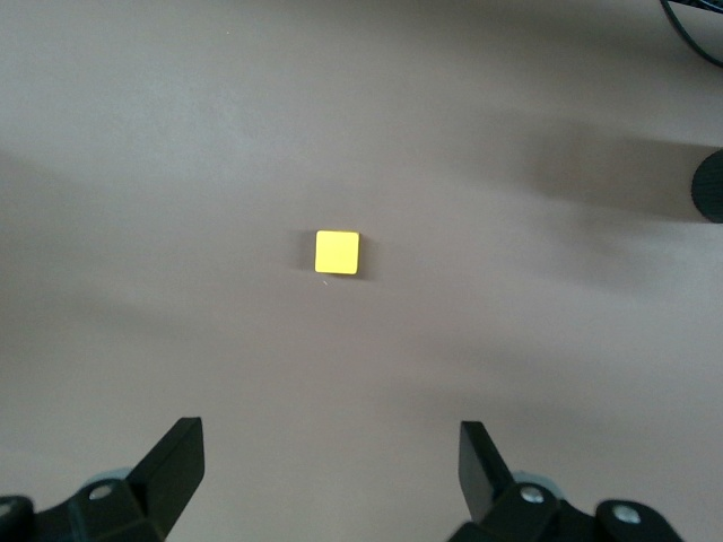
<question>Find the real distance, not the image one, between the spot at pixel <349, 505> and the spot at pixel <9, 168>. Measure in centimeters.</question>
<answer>The distance is about 63.7 cm.</answer>
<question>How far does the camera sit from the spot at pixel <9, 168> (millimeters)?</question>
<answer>That's 560 mm.</answer>
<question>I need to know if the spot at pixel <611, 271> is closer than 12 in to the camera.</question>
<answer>No.</answer>
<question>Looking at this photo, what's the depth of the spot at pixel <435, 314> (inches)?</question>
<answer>Depth: 22.6 in.</answer>
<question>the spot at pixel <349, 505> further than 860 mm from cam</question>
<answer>No.</answer>
